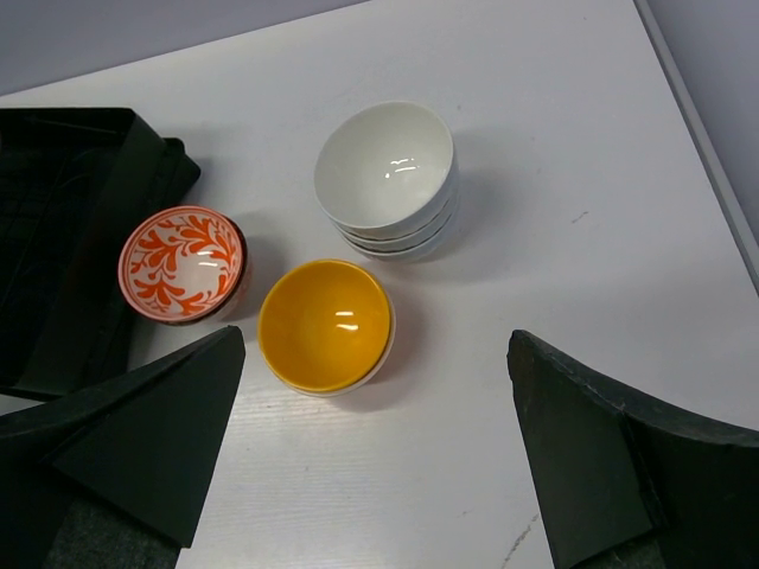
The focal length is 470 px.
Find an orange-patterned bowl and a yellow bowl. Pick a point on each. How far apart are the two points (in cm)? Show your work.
Orange-patterned bowl: at (183, 263), depth ≈ 46.9 cm
Yellow bowl: at (325, 319), depth ≈ 41.8 cm
Difference across the image ≈ 16.0 cm
Depth difference = 46.9 - 41.8 = 5.1 cm
Distance = sqrt(difference across the image^2 + depth difference^2) = sqrt(16.0^2 + 5.1^2) = 16.8 cm
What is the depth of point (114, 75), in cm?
65.1
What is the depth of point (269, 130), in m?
0.55
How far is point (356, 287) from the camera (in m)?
0.40
